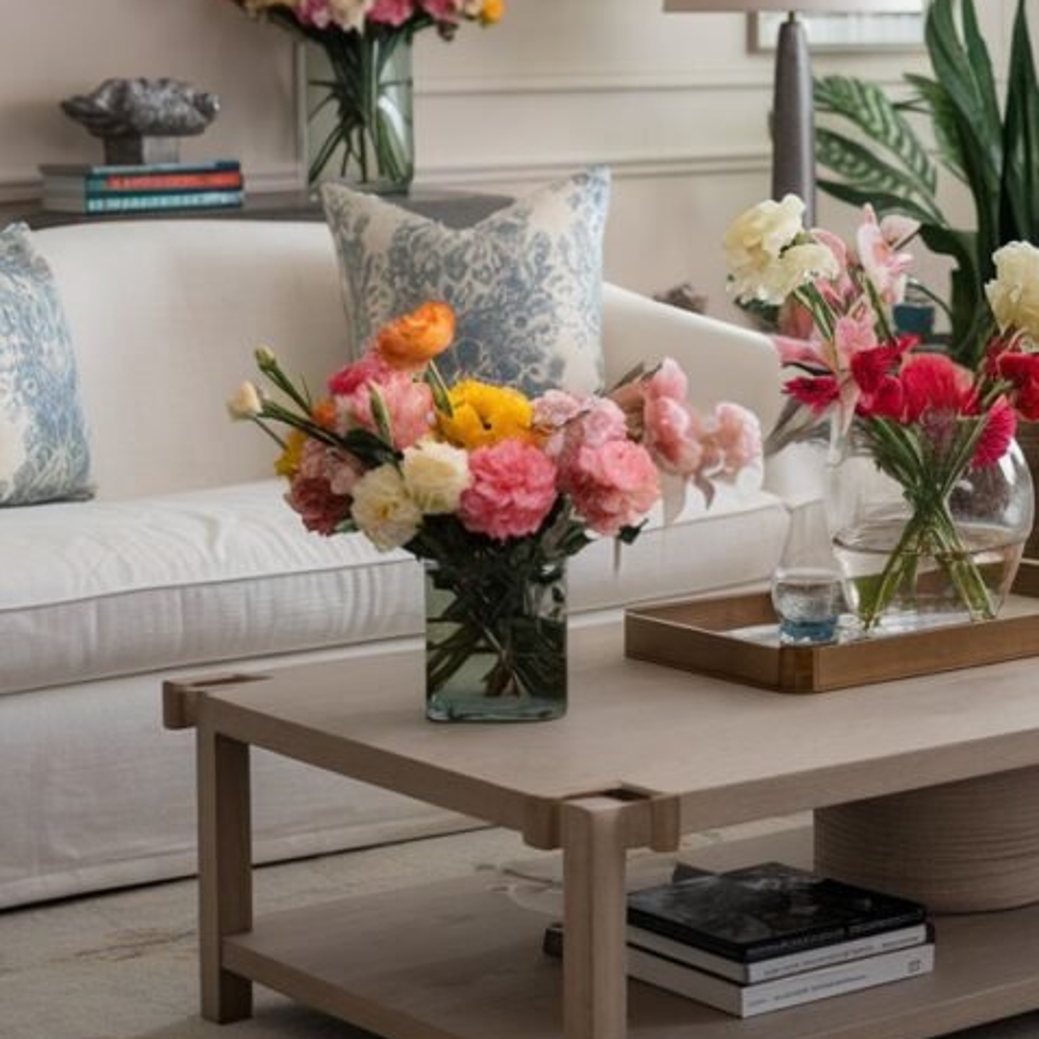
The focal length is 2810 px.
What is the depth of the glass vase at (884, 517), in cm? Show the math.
Edges: (830, 523), (1034, 523)
Real size ≈ 23.3 cm
Size in pixels = 1034 − 830 = 204 px
Distance = focal length × real size / size in pixels = 2810 × 23.3 / 204 = 320.9 cm
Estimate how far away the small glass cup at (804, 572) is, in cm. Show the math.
Edges: (800, 504), (820, 644)
Real size ≈ 16.0 cm
Size in pixels = √((820 − 800)² + (644 − 504)²) = 141 px
Distance = focal length × real size / size in pixels = 2810 × 16.0 / 141 = 318.9 cm
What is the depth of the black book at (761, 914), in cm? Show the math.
Edges: (629, 930), (922, 906)
Real size ≈ 32.1 cm
Size in pixels = √((922 − 629)² + (930 − 906)²) = 294 px
Distance = focal length × real size / size in pixels = 2810 × 32.1 / 294 = 306.8 cm
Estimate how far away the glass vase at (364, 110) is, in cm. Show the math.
Edges: (363, 43), (364, 188)
Real size ≈ 27.1 cm
Size in pixels = √((364 − 363)² + (188 − 43)²) = 145 px
Distance = focal length × real size / size in pixels = 2810 × 27.1 / 145 = 525.2 cm
